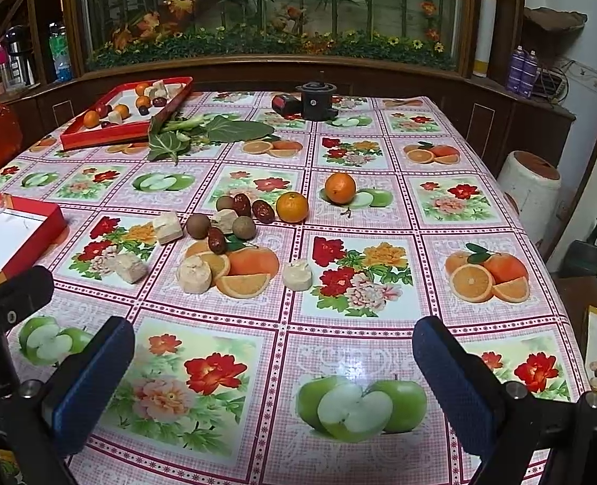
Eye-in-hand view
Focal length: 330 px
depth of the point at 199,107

It's about 61.0 centimetres away.

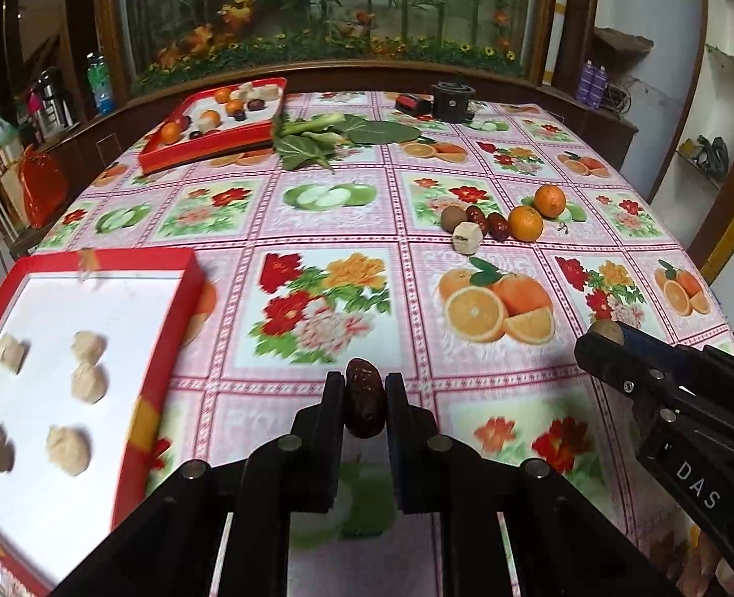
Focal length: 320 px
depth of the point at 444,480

It's about 6.8 centimetres away.

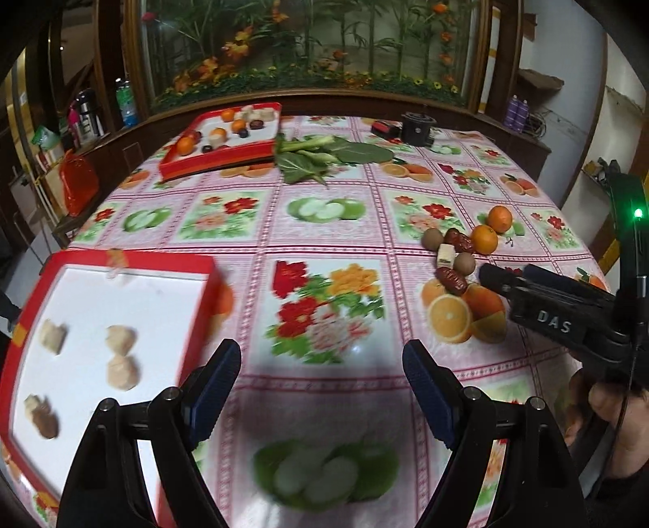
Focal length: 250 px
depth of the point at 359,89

It's about 96.8 centimetres away.

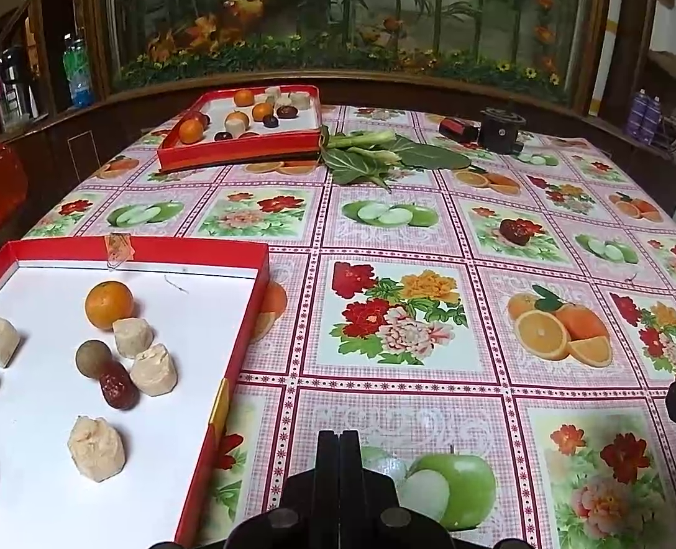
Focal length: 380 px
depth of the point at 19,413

It's about 15.9 centimetres away.

